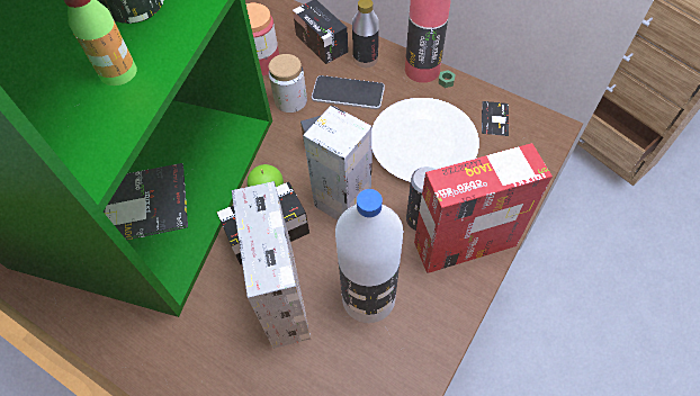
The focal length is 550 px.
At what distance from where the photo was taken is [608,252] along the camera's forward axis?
76.07 inches

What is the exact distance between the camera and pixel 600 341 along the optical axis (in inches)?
69.66

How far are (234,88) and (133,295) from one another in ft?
1.349

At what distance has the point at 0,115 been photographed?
0.469 meters

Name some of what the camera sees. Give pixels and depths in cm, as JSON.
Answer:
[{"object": "card", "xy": [495, 118], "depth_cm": 109.4}, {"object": "box", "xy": [338, 160], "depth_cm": 80.9}, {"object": "bottle", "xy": [428, 18], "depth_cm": 100.4}]

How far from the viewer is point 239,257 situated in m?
0.918

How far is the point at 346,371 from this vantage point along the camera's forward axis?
33.24 inches

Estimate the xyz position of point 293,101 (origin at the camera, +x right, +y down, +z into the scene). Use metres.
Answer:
(-0.112, -0.191, 1.083)

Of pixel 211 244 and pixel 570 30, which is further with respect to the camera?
pixel 570 30

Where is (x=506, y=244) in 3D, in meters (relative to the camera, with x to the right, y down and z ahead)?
(0.268, 0.080, 0.924)

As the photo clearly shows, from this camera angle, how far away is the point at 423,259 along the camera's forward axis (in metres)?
0.918

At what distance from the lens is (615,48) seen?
3.738 ft

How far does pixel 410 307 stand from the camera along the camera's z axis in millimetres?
894

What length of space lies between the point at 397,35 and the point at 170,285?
3.017ft

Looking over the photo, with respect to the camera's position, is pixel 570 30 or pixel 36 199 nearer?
pixel 36 199

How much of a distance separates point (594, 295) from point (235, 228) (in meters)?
1.431

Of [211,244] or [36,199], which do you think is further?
[211,244]

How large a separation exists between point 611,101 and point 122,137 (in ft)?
6.088
